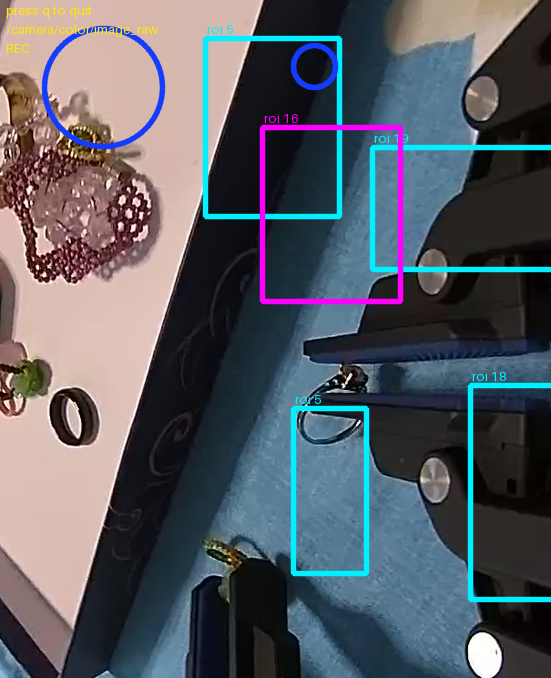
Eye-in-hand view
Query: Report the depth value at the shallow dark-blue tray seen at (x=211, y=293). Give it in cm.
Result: 14.1cm from the camera.
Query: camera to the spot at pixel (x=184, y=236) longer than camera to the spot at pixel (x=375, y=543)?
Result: Yes
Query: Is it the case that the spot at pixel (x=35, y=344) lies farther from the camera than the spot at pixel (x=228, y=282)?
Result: Yes
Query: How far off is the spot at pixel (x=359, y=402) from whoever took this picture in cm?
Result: Maybe 10.4cm.
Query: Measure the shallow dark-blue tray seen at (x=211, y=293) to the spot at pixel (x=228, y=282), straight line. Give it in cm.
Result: Around 0.6cm.
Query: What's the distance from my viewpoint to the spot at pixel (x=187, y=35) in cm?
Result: Its depth is about 15.6cm.
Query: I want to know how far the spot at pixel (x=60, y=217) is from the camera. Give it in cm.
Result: Depth: 17.9cm.
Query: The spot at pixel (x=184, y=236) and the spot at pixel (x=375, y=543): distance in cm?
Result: approx 10.4cm
